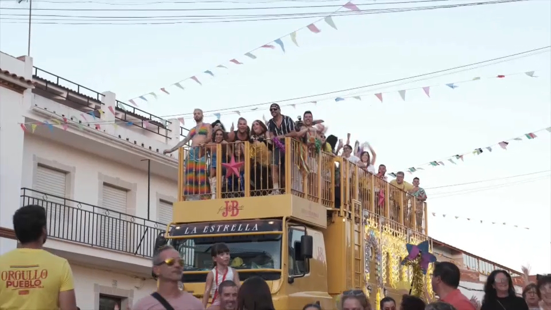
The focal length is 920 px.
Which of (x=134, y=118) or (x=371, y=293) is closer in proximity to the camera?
(x=371, y=293)

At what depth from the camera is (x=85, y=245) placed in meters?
21.3

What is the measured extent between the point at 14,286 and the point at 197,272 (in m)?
7.32

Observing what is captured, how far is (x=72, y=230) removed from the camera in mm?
20922

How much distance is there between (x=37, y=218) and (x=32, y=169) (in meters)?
15.6

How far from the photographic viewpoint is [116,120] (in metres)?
22.9

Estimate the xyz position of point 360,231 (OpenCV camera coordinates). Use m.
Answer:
(1.40, 1.26, 15.15)

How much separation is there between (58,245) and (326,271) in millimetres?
8503

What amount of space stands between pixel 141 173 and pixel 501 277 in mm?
16673

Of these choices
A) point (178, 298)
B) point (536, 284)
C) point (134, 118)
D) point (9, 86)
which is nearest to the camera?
point (178, 298)

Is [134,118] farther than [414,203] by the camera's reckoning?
Yes

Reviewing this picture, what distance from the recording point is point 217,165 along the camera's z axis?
14.7 meters

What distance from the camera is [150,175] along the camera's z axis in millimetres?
25297

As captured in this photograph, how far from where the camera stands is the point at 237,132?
48.9 ft

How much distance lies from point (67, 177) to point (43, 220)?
1666 centimetres

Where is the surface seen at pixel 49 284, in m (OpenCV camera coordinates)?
(-1.49, 0.85, 6.05)

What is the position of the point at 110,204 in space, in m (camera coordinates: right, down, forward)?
(-4.26, 1.28, 23.72)

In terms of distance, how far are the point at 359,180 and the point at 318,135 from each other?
3.86 ft

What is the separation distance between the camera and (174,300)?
6250 mm

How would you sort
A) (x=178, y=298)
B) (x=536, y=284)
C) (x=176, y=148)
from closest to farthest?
(x=178, y=298), (x=536, y=284), (x=176, y=148)

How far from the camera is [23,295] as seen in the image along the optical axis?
6082mm

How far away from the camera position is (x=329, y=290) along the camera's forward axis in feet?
47.1

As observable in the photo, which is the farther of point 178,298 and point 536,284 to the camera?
point 536,284
